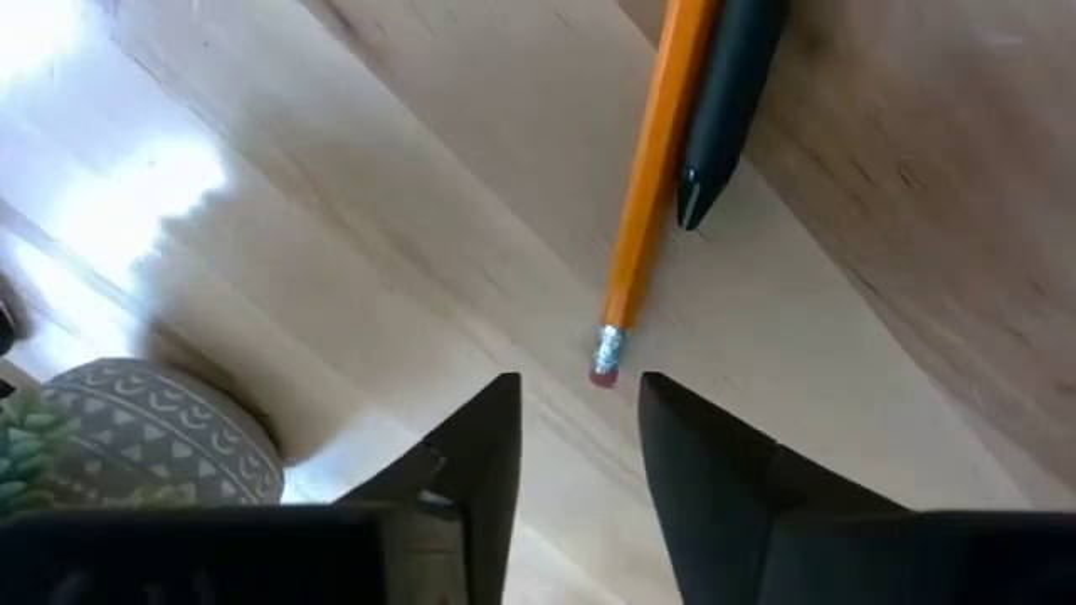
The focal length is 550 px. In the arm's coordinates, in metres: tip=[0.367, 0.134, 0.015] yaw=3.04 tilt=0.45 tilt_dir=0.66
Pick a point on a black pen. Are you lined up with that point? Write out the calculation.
Black pen: pixel (718, 160)
Spot straight below the gripper: (618, 331)
Offset right in the image ≈ 0.015 m
Offset up in the image ≈ 0.046 m
Image right, in the arm's axes = (cos(yaw), sin(yaw)) = (cos(3.04), sin(3.04)) = (-0.995, 0.101)
Image up, in the arm's axes = (-sin(yaw), cos(yaw)) = (-0.101, -0.995)
Move = offset right × image right + offset up × image up = 0.015 × (-0.995, 0.101) + 0.046 × (-0.101, -0.995) = (-0.020, -0.044) m
New position = tip + move = (0.367, 0.134) + (-0.020, -0.044) = (0.347, 0.090) m
Length of the move = √((-0.020)² + (-0.044)²) = 0.048 m
Lined up (within 0.02 m)? 0.048 ≥ 0.02, so no
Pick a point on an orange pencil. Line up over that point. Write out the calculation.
Orange pencil: pixel (678, 44)
Spot straight below the gripper: (618, 331)
Offset right in the image ≈ 0.006 m
Offset up in the image ≈ 0.063 m
Image right, in the arm's axes = (cos(yaw), sin(yaw)) = (cos(3.04), sin(3.04)) = (-0.995, 0.101)
Image up, in the arm's axes = (-sin(yaw), cos(yaw)) = (-0.101, -0.995)
Move = offset right × image right + offset up × image up = 0.006 × (-0.995, 0.101) + 0.063 × (-0.101, -0.995) = (-0.012, -0.062) m
New position = tip + move = (0.367, 0.134) + (-0.012, -0.062) = (0.355, 0.072) m
Length of the move = √((-0.012)² + (-0.062)²) = 0.063 m
Lined up already (within 0.02 m)? 0.063 ≥ 0.02, so no
